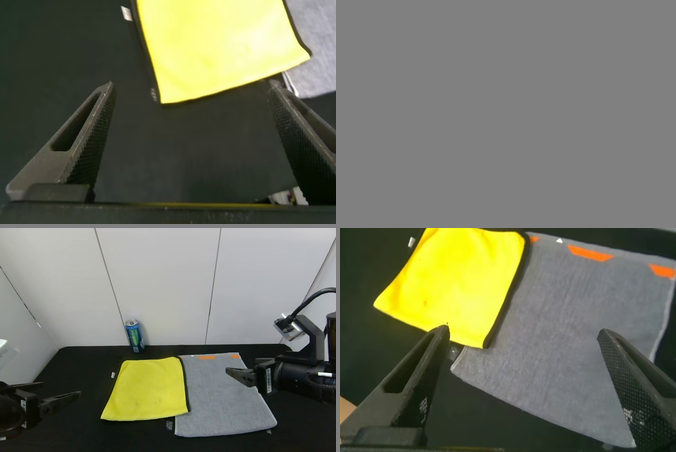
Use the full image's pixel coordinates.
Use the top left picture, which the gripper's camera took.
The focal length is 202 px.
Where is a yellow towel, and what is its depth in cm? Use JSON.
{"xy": [218, 43], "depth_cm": 38.4}
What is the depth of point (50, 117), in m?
0.358
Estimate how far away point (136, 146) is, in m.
0.359
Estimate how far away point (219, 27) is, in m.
0.389
